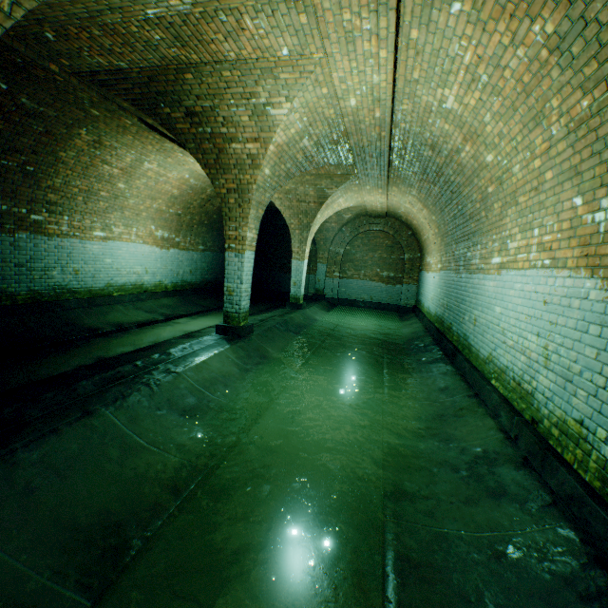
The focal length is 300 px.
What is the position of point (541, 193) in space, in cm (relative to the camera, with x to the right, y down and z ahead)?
(264, -123, 338)

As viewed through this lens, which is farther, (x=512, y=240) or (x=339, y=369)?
(x=339, y=369)

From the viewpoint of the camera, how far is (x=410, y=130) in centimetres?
554

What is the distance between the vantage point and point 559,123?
111 inches

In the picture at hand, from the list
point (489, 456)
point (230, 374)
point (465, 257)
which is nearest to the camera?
point (489, 456)

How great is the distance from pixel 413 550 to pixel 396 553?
14 centimetres

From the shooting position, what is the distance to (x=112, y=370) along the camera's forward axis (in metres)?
4.21

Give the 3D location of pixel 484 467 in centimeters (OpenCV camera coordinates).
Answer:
(182, 166, 307)

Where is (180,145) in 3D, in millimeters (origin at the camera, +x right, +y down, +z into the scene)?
(-3049, -3890, 7477)

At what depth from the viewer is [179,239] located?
11883 millimetres

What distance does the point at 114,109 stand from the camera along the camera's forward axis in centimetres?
574

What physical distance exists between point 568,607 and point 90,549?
9.86ft

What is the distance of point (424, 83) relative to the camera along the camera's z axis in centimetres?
411

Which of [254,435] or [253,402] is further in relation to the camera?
[253,402]

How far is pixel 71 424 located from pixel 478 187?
6.44 m

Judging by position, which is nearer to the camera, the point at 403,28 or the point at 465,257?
the point at 403,28

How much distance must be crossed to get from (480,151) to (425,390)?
387 centimetres

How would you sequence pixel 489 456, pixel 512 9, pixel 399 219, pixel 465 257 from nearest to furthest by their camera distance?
pixel 512 9, pixel 489 456, pixel 465 257, pixel 399 219

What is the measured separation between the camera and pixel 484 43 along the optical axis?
3.00 meters

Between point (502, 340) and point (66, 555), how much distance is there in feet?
16.4

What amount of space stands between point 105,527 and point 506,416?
409cm

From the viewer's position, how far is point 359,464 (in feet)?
11.3

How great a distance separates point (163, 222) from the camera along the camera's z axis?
10.9m
